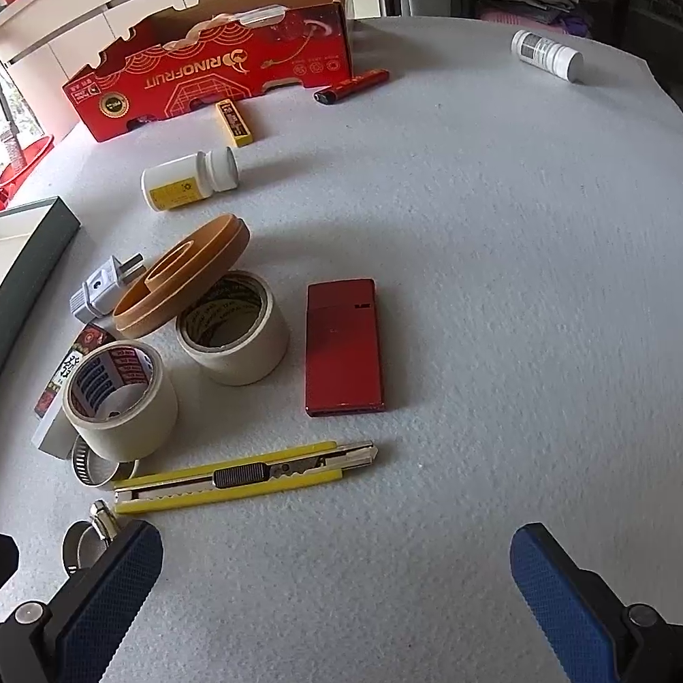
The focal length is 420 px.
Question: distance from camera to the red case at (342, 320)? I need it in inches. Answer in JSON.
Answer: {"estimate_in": 7.6}

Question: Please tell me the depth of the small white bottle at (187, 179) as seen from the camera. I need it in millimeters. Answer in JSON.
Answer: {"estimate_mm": 235}

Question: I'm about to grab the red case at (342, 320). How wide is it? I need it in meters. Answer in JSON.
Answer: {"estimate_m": 0.033}

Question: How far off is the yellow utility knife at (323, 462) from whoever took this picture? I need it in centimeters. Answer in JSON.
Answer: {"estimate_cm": 17.7}

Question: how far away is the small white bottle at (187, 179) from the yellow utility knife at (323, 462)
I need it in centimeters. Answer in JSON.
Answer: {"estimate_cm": 20.4}

